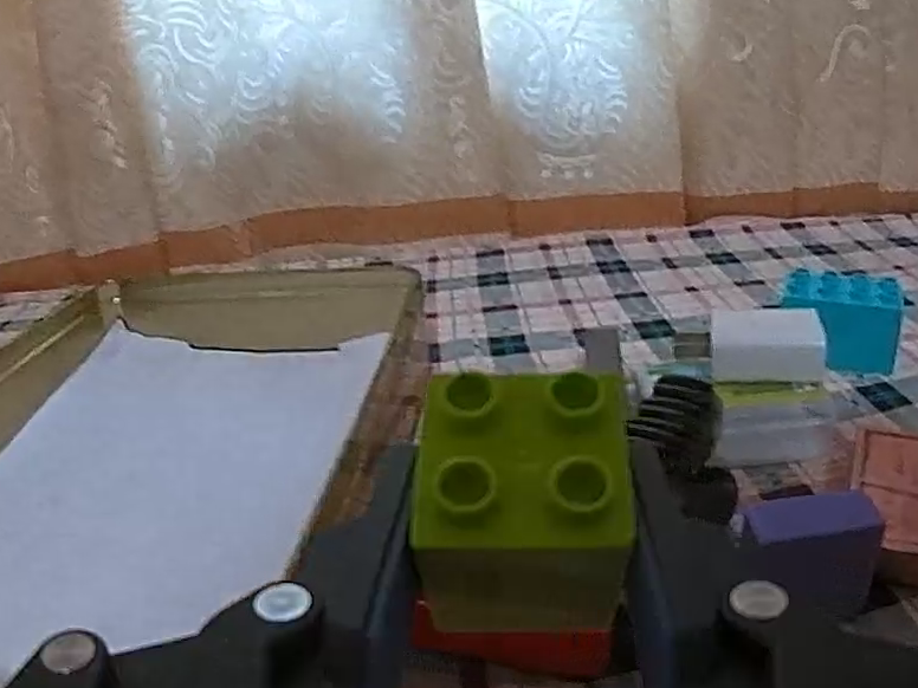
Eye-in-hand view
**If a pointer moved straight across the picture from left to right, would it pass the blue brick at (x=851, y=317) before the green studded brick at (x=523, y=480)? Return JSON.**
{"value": "no"}

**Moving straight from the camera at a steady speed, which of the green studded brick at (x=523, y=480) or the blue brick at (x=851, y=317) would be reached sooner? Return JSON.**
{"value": "the green studded brick"}

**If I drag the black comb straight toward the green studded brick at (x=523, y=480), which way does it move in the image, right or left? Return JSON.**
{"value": "left"}

